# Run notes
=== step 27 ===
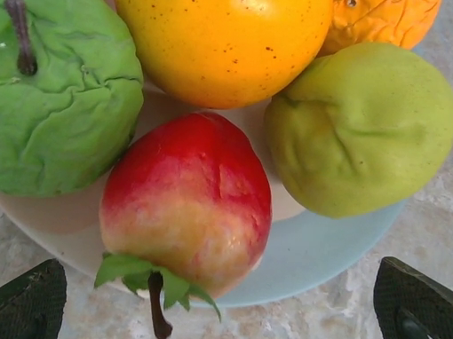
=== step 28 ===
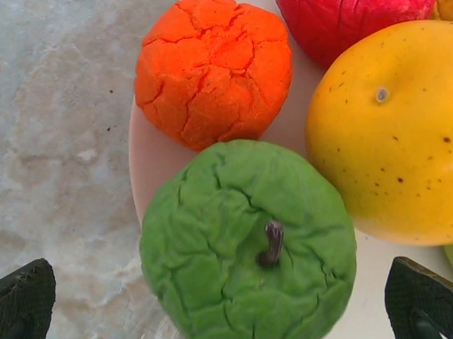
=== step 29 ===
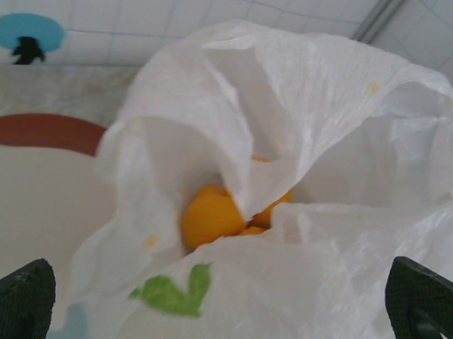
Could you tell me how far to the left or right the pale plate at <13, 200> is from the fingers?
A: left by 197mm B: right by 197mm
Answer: A
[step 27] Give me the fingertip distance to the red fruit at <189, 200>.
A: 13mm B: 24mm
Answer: B
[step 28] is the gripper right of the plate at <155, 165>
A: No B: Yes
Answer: B
